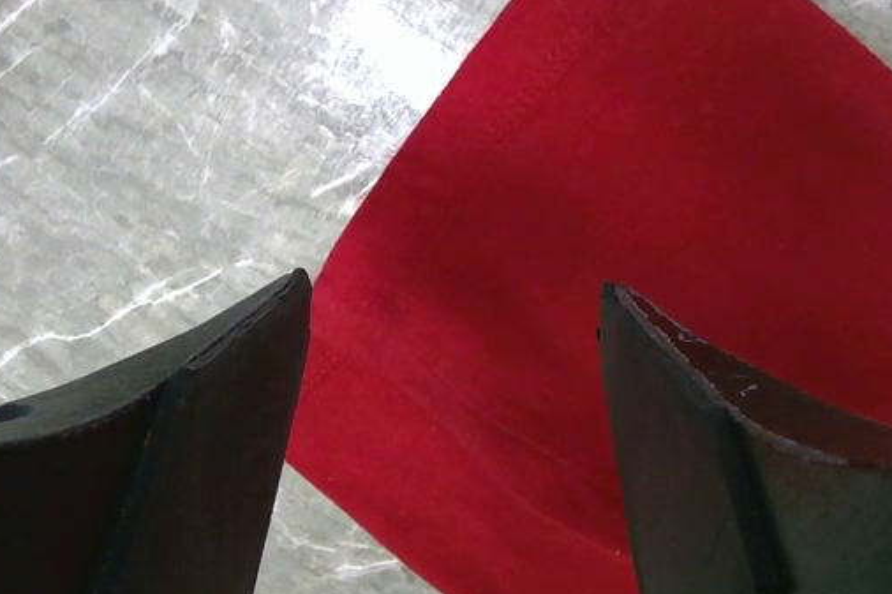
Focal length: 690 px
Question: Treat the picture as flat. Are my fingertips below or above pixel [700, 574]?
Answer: above

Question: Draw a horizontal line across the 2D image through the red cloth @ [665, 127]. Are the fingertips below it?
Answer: yes

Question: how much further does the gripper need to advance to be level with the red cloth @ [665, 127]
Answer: 0.052 m

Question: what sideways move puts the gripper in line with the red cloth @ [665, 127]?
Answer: right by 0.054 m

